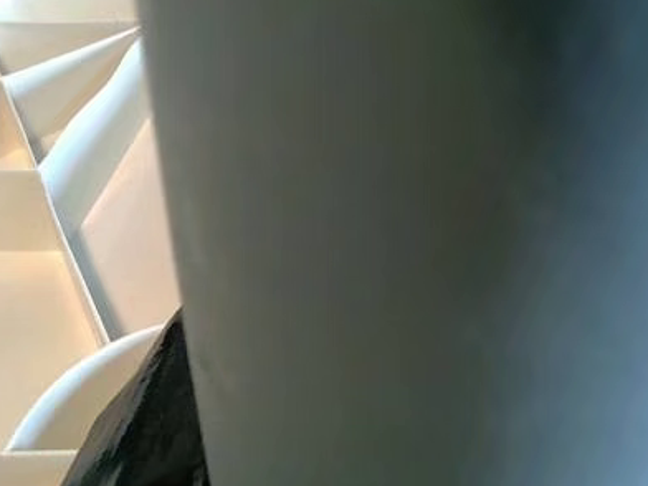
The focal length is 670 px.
Input: Range to pixel x=506, y=462? Reply in plain English.
Output: 0.06 m from the camera.
Input: what is distance of pixel x=367, y=215 to the camera
Reply in plain English.
Output: Its depth is about 0.05 m.
Input: How far is pixel x=382, y=344 away from pixel x=569, y=7? Reply in plain English.
Output: That's roughly 0.03 m.
